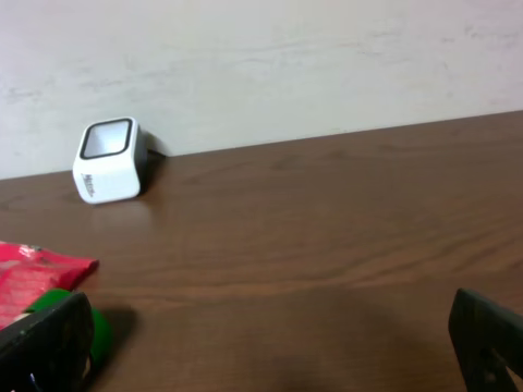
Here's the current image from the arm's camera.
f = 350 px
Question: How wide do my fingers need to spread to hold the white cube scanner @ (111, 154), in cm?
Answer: Approximately 10.0 cm.

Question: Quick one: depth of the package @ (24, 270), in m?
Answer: Approximately 0.340 m.

